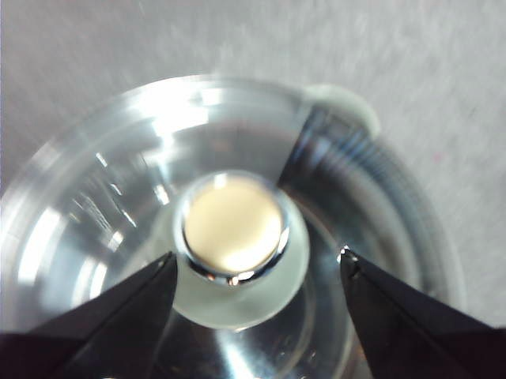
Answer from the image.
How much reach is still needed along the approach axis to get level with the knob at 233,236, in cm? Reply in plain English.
Measured along the approach axis, the fingertips are short of the knob at 233,236 by 1.1 cm.
